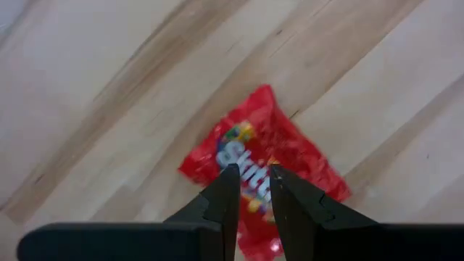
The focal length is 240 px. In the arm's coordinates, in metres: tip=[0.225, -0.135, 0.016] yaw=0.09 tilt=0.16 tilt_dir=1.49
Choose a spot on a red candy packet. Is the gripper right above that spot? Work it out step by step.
Red candy packet: pixel (255, 140)
Where the gripper would land: (252, 164)
Offset right in the image ≈ 0.001 m
Offset up in the image ≈ 0.013 m
Image right, in the arm's axes = (cos(yaw), sin(yaw)) = (cos(0.09), sin(0.09)) = (0.996, 0.090)
Image up, in the arm's axes = (-sin(yaw), cos(yaw)) = (-0.090, 0.996)
Move = offset right × image right + offset up × image up = 0.001 × (0.996, 0.090) + 0.013 × (-0.090, 0.996) = (0.000, 0.013) m
New position = tip + move = (0.225, -0.135) + (0.000, 0.013) = (0.225, -0.122) m
Distance to move = √(0.000² + 0.013²) = 0.013 m
Lined up (within 0.02 m)? 0.013 < 0.02, so yes
